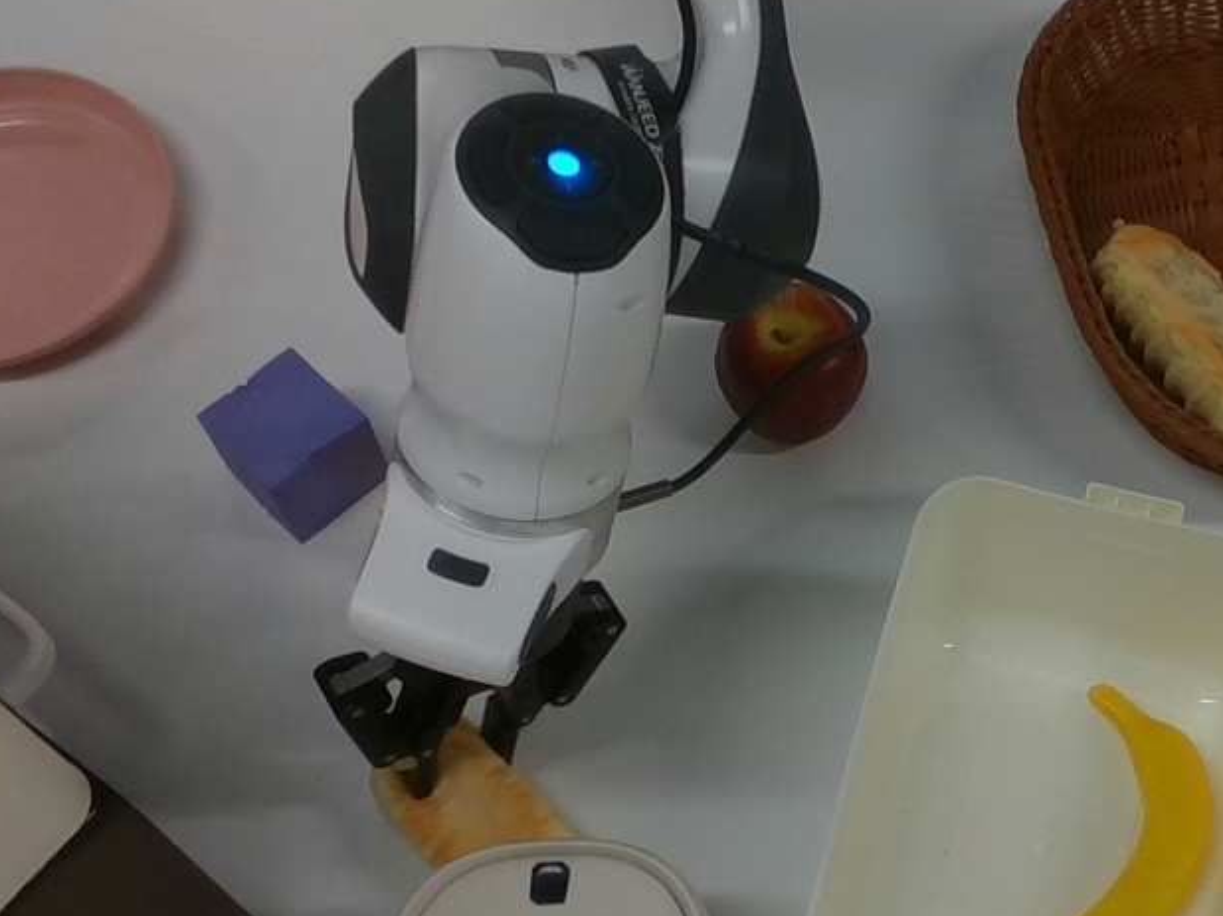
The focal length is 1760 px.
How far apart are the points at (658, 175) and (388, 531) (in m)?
0.17
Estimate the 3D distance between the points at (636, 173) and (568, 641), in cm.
28.0
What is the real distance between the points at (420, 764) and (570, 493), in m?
0.22
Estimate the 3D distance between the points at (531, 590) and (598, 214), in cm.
14.9
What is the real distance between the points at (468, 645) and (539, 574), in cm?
3.8
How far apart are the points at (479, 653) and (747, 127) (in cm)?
22.3
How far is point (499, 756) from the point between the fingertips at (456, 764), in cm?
2.1
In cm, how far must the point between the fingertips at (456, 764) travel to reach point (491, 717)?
2.9
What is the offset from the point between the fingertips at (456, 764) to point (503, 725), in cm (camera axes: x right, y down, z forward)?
2.5, -2.0, -1.3
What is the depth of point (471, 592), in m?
0.64
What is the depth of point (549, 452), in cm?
62.0
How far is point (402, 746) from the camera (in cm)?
78.7
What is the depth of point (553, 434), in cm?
61.1
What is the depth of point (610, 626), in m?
0.79
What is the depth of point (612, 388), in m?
0.61
